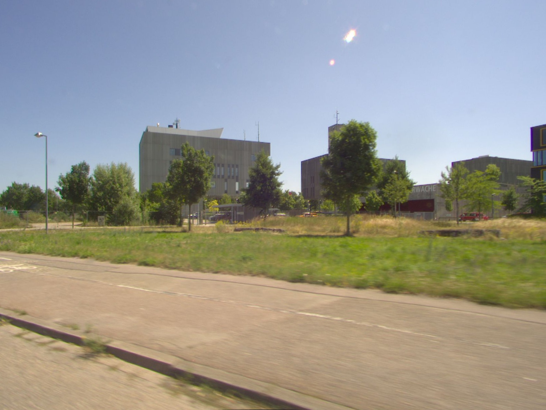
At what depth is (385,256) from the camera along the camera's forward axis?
1047cm

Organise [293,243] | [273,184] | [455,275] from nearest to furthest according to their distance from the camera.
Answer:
[455,275], [293,243], [273,184]

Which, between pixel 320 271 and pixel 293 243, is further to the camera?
pixel 293 243

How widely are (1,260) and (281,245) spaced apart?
9.73m

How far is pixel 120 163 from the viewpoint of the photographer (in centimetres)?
4925

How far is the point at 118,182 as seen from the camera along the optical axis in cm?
4645

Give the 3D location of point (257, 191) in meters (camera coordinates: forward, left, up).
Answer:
(41.05, 1.98, 1.54)

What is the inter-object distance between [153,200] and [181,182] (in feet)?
105

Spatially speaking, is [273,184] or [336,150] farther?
[273,184]

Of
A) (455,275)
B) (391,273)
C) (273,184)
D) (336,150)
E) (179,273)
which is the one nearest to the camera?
(455,275)

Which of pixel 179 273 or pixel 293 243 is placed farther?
pixel 293 243

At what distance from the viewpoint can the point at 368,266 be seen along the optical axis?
8037 millimetres

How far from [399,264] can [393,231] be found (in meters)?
15.4

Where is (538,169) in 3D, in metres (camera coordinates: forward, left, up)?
(60.31, -45.90, 5.91)

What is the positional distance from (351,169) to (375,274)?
1375 centimetres

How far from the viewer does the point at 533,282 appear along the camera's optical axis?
640 centimetres

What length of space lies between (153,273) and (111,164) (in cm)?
4720

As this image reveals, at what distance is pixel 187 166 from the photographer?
26.4 m

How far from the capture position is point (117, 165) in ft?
161

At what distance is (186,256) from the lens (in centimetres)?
987

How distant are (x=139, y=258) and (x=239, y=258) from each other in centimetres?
275

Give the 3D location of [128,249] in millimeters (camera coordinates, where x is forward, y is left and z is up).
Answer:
(11333, 4999, -1465)

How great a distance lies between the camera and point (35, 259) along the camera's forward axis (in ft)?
32.7
